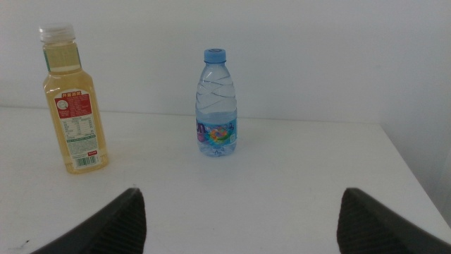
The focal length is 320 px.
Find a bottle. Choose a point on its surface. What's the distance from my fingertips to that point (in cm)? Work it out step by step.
Where the fingertips would meet: at (243, 211), depth ≈ 11.9 cm
Bottle: at (68, 83), depth ≈ 40.8 cm
Ahead = object depth − fingertip depth = 40.8 − 11.9 = 28.9 cm
Right of the fingertips ≈ -20.8 cm
Down from the fingertips ≈ -8.7 cm
Distance = √(ahead² + right² + down²) = √(28.9² + (-20.8)² + (-8.7)²) = 36.7 cm
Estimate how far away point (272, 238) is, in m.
0.353
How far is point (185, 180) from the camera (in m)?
0.452
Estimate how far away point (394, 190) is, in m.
0.430
